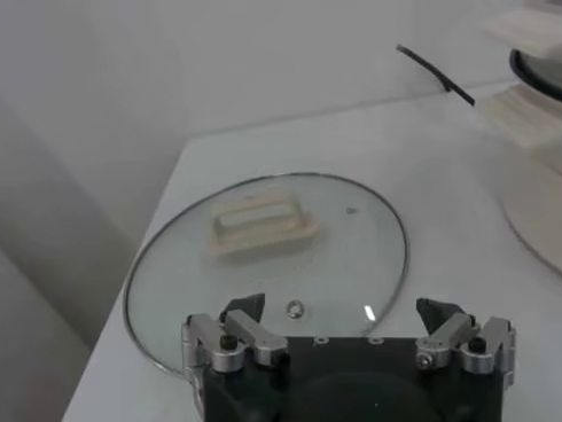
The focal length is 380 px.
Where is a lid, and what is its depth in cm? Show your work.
Pixel: (295, 237)
Edge pixels: (125, 294), (405, 237)
Size in the image = √((405 − 125)² + (294 − 237)²) = 286 px
Real size ≈ 27.9 cm
Depth = focal length × real size ÷ size in the image = 380 × 27.9 ÷ 286 = 37.1 cm
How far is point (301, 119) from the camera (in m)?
0.634
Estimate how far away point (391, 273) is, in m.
0.341
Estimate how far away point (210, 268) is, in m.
0.374
